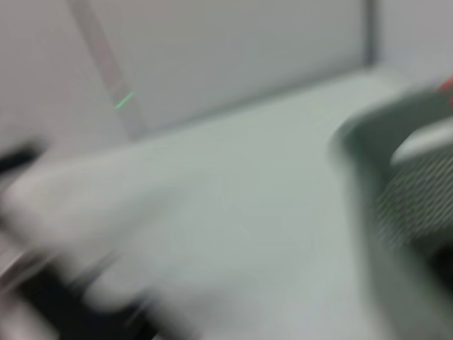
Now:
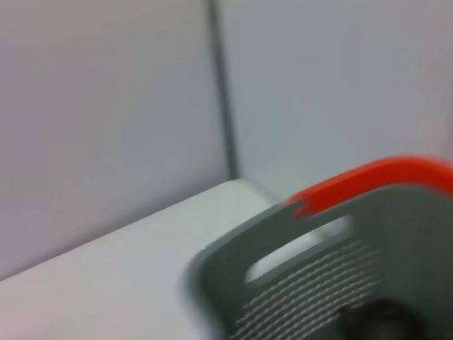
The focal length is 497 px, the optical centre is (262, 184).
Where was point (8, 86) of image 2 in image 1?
out of view
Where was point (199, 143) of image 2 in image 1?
[342, 23]
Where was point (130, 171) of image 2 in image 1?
[269, 49]
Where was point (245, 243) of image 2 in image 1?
[399, 120]
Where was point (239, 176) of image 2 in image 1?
[377, 62]
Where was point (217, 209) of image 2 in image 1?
[354, 96]
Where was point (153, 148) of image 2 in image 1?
[294, 26]
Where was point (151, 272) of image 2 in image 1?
[284, 151]
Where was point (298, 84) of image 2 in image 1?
out of view
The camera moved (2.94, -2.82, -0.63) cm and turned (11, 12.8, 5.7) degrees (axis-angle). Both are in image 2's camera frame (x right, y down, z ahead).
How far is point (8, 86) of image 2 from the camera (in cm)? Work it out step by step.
Same point in image 1: out of view, so can't triangulate
Estimated depth ≈ 60.7 cm
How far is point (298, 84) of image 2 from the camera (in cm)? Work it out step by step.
Same point in image 1: out of view, so can't triangulate
Estimated depth ≈ 63.9 cm
